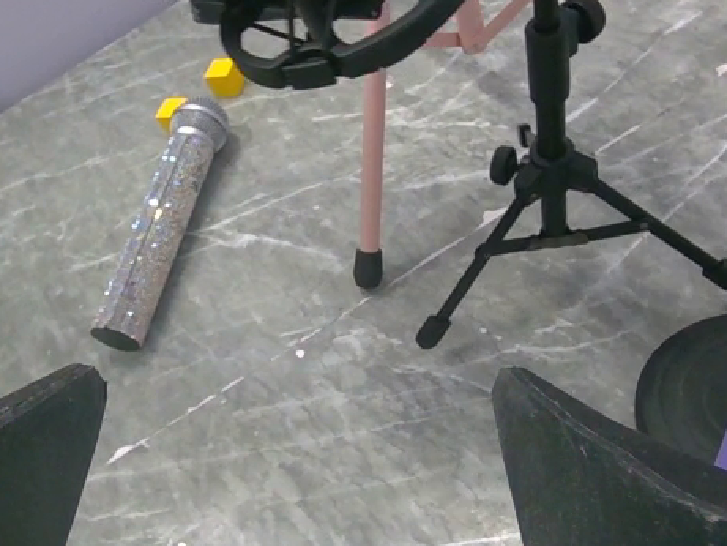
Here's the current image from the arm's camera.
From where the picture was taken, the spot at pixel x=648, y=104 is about 49.9cm away.
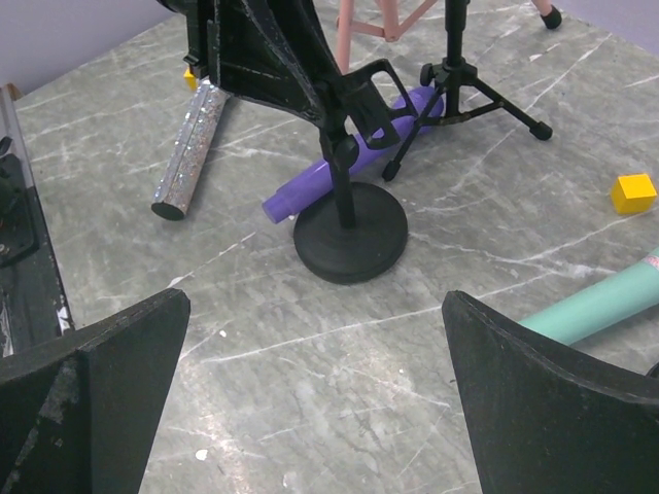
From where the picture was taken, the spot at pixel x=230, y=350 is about 42.0cm away.
